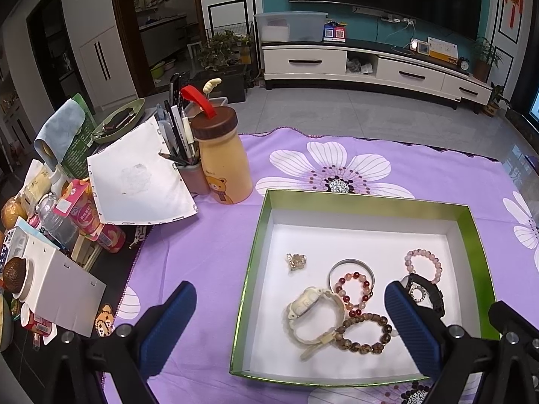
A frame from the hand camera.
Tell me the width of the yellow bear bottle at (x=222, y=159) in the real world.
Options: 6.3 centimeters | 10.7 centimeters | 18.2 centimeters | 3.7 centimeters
6.3 centimeters
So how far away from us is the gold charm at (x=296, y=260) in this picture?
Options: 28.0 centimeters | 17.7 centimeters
28.0 centimeters
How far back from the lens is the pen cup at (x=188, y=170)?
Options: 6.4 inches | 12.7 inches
12.7 inches
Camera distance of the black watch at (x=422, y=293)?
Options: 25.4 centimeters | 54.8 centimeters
25.4 centimeters
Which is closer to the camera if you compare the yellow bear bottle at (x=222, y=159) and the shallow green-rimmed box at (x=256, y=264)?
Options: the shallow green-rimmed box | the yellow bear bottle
the shallow green-rimmed box
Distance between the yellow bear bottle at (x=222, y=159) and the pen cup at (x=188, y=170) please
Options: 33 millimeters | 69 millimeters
69 millimeters
